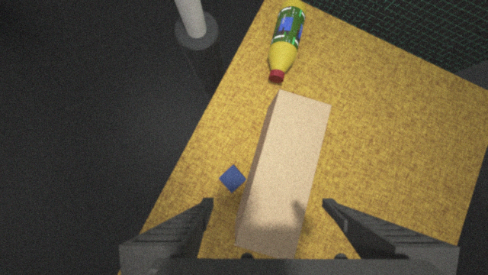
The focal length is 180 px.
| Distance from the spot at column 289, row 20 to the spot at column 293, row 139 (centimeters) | 23.5 |
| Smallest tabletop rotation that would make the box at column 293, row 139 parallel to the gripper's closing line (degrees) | 74 |
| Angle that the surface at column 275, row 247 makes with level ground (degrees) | 0 |
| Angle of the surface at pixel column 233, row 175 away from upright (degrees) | 90 |
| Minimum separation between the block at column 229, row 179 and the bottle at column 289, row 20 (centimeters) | 18.2 |
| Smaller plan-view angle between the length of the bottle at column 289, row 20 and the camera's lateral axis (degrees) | 75 |
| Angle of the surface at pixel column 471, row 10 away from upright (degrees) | 0 |
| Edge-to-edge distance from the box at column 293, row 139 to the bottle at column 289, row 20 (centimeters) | 5.0 |
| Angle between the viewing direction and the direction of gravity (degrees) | 7 |
